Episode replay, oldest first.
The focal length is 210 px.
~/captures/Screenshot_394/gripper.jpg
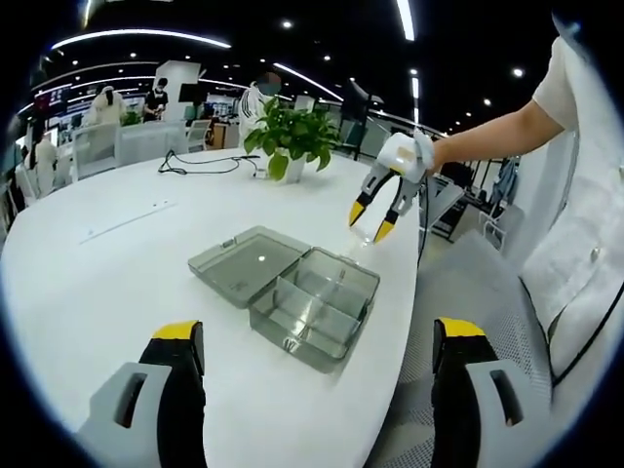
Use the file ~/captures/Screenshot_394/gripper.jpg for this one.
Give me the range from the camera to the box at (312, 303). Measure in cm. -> 24.6
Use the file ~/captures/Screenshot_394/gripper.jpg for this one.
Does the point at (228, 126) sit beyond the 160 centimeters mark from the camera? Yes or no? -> Yes
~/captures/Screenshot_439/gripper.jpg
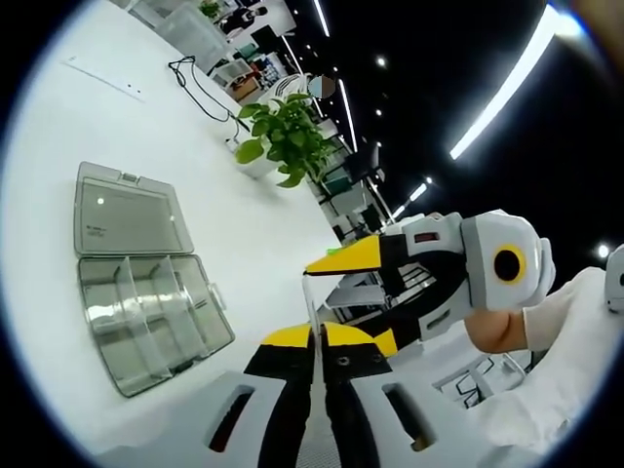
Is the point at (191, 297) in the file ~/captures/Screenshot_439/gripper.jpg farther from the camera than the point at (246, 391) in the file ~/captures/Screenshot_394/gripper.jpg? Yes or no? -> Yes
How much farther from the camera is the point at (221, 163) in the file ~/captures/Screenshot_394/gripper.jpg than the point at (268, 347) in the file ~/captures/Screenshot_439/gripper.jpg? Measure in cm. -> 74.3
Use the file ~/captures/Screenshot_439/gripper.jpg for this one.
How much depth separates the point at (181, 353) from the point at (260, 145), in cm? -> 38.4
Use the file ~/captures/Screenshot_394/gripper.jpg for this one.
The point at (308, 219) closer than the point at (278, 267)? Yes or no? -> No
